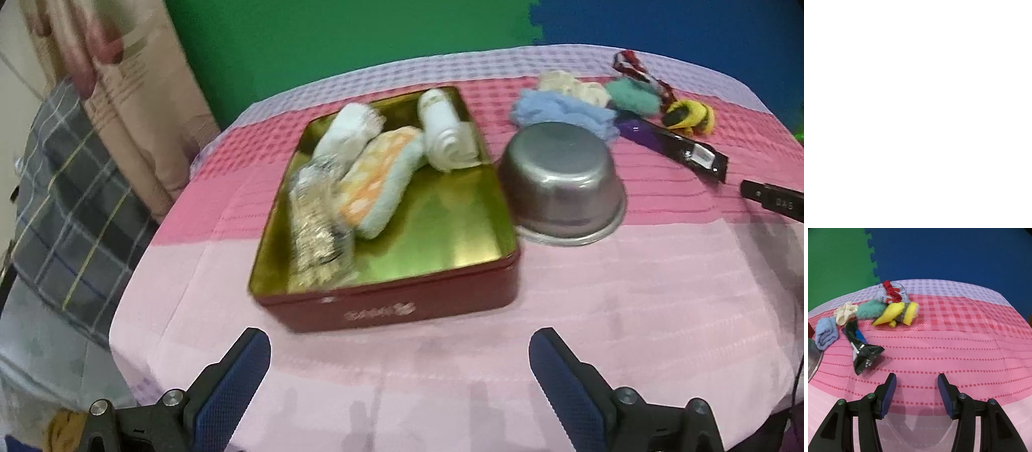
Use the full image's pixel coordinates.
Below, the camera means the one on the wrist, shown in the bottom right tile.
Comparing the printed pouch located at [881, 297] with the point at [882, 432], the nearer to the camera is the point at [882, 432].
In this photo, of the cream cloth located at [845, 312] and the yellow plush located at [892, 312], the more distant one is the cream cloth.
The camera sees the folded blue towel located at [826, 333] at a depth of 160 millimetres.
